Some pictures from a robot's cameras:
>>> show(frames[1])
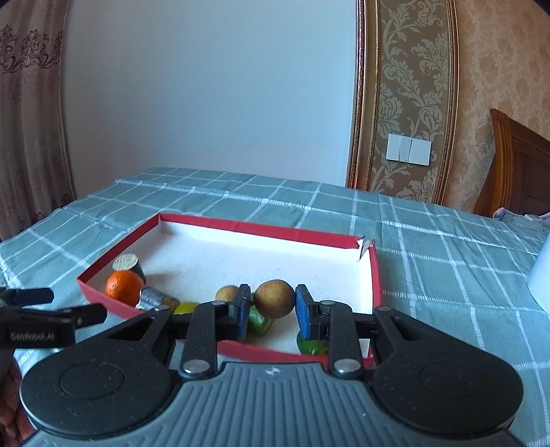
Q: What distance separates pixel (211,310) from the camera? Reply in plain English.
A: The range from the camera to pixel (211,310) is 8.9 cm.
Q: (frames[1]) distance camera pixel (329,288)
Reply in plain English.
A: The camera sees pixel (329,288) at a depth of 28.4 cm.
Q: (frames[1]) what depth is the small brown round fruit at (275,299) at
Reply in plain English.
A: The small brown round fruit at (275,299) lies at roughly 12.8 cm from the camera.
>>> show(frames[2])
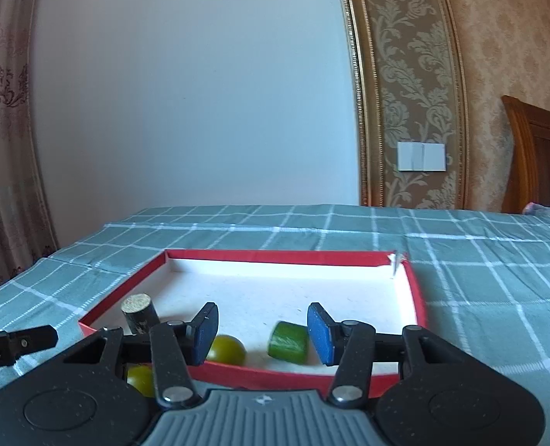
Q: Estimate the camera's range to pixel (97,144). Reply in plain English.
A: The distance from the camera to pixel (97,144) is 87.2 cm.
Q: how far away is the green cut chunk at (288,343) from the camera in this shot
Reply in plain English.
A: The green cut chunk at (288,343) lies at roughly 20.6 cm from the camera.
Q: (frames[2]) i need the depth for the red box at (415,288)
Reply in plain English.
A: Measured from the camera, the red box at (415,288) is 24.7 cm away.
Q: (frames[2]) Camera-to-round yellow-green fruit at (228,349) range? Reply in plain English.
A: Seen from the camera, the round yellow-green fruit at (228,349) lies at a depth of 19.8 cm.
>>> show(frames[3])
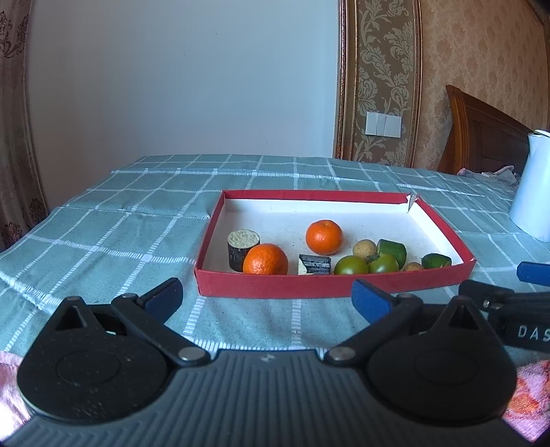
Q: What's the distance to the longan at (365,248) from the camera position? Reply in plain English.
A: The z-distance from the camera to the longan at (365,248) is 26.2 cm.
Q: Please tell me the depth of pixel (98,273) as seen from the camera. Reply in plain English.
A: From the viewpoint of this photo, pixel (98,273) is 24.3 cm away.
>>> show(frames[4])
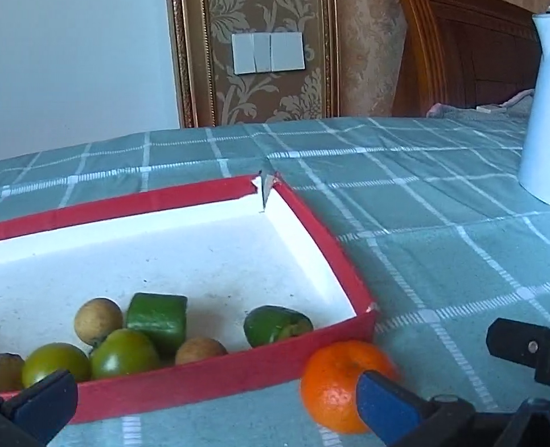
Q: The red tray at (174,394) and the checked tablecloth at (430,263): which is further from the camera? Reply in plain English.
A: Measured from the camera, the farther of the red tray at (174,394) and the checked tablecloth at (430,263) is the checked tablecloth.
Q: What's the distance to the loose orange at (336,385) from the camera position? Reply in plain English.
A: The range from the camera to the loose orange at (336,385) is 16.3 cm.
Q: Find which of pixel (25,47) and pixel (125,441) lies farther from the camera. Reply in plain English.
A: In this photo, of pixel (25,47) and pixel (125,441), the more distant one is pixel (25,47).
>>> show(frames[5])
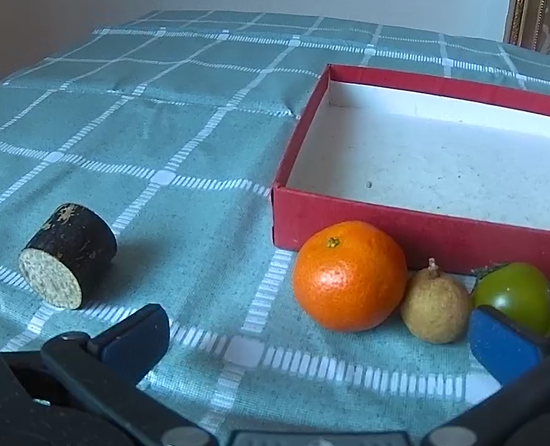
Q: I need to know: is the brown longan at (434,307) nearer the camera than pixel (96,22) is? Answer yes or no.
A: yes
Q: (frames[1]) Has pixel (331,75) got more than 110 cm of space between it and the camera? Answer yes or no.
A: no
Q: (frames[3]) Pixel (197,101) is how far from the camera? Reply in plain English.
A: Pixel (197,101) appears at a camera distance of 78.4 cm.
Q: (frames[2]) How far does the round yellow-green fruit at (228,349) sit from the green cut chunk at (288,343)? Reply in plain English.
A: distance from the green cut chunk at (288,343) to the round yellow-green fruit at (228,349) is roughly 4.6 cm
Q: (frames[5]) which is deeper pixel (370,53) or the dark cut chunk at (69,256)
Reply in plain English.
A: Of pixel (370,53) and the dark cut chunk at (69,256), the one sitting further away is pixel (370,53).
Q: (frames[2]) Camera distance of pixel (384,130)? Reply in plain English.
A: Measured from the camera, pixel (384,130) is 76.7 cm away.
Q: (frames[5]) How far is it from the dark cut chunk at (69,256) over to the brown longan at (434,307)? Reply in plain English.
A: The direct distance between the dark cut chunk at (69,256) and the brown longan at (434,307) works out to 13.8 cm.
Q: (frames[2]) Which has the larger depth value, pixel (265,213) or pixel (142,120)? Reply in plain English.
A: Between pixel (265,213) and pixel (142,120), the one lying at greater depth is pixel (142,120).
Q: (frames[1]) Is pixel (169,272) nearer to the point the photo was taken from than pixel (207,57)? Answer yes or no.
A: yes
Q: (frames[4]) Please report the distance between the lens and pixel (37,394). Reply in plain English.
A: From where the picture was taken, pixel (37,394) is about 9.2 cm away.
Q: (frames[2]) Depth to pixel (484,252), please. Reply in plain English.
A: Pixel (484,252) is at a depth of 35.8 cm.
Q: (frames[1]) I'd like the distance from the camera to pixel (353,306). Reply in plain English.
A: The camera sees pixel (353,306) at a depth of 25.6 cm.
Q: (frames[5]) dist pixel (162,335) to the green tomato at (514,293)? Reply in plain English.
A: The 3D distance between pixel (162,335) and the green tomato at (514,293) comes to 12.1 cm.
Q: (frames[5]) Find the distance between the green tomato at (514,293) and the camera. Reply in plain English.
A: The estimated depth of the green tomato at (514,293) from the camera is 14.8 cm.
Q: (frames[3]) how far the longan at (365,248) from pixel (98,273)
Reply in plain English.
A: The vector from the longan at (365,248) to pixel (98,273) has a length of 30.2 cm.
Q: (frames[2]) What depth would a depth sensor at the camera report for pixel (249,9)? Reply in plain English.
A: The z-distance from the camera to pixel (249,9) is 72.6 cm.
